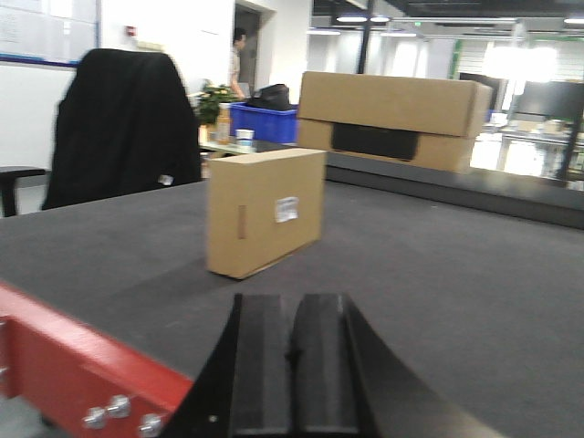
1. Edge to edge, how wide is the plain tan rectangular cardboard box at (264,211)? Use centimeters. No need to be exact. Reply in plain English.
The physical width of the plain tan rectangular cardboard box at (264,211) comes out to 15 cm.
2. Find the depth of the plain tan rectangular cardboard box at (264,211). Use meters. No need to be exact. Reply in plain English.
The depth of the plain tan rectangular cardboard box at (264,211) is 0.56 m.
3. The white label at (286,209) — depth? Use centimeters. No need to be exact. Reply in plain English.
The white label at (286,209) has a depth from the camera of 61 cm.
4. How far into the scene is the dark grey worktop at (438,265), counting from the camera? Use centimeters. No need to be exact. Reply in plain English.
Along the camera's viewing axis, the dark grey worktop at (438,265) is 68 cm out.
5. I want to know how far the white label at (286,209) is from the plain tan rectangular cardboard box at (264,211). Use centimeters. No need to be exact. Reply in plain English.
Measured in 3D, the distance from the white label at (286,209) to the plain tan rectangular cardboard box at (264,211) is 5 cm.
